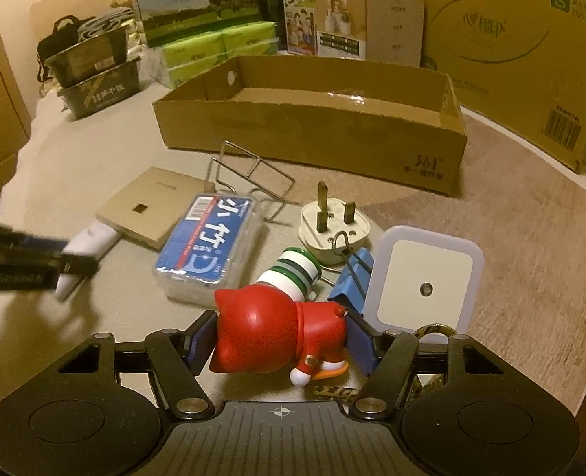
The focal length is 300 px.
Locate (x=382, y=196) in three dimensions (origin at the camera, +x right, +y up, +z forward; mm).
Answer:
(81, 38, 269)

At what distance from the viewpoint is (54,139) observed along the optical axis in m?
0.467

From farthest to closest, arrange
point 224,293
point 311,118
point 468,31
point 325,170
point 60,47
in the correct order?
point 60,47 → point 468,31 → point 325,170 → point 311,118 → point 224,293

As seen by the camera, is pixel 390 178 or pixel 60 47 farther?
pixel 60 47

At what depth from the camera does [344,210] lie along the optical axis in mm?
215

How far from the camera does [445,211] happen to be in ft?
0.826

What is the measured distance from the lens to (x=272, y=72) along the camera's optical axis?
442 mm

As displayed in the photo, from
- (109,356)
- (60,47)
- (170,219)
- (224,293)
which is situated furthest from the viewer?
(60,47)

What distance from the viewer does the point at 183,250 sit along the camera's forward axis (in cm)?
19.4

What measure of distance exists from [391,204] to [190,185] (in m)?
0.184

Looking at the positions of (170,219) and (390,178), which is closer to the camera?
(170,219)

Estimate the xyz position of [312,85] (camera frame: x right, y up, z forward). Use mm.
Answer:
(32, 241, 439)

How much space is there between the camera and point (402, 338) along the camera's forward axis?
91 mm

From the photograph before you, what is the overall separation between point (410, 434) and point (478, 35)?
514 millimetres

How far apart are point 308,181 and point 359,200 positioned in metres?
0.053

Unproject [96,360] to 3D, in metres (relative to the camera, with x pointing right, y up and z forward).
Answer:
(-0.059, -0.036, 0.072)

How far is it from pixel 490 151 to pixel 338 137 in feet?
0.738

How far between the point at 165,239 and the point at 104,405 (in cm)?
19.3

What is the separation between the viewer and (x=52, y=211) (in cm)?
29.0

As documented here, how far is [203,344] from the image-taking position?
10.8 cm

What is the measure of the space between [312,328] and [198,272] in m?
0.088

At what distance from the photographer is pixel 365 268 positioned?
19.7cm
